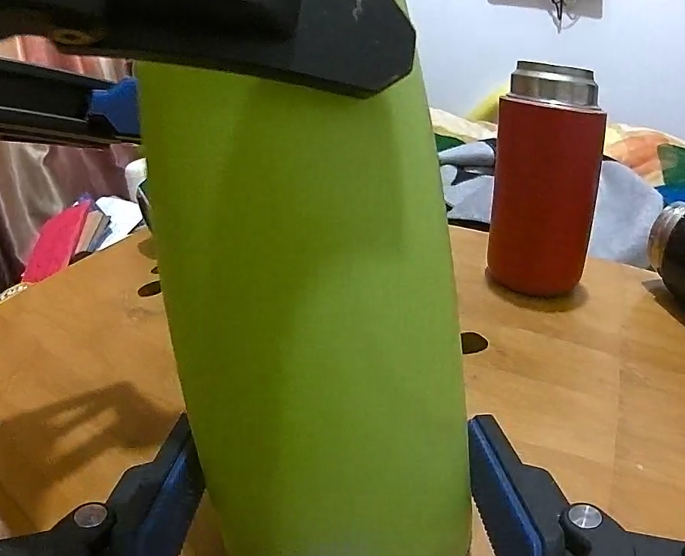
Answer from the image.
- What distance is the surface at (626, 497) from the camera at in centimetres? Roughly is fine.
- About 13cm.
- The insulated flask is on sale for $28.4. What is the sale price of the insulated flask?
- The insulated flask is on sale for $28.4.
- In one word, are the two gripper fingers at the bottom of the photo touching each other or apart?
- Apart
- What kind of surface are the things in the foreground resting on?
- They are on a light brown wooden tabletop.
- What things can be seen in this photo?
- There is a large green object, a red flask with a metal top, part of a dark object with a metal rim, a wooden table, some fabric, a curtain and black gripper parts.
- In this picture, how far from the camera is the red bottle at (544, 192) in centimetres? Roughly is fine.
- About 22cm.
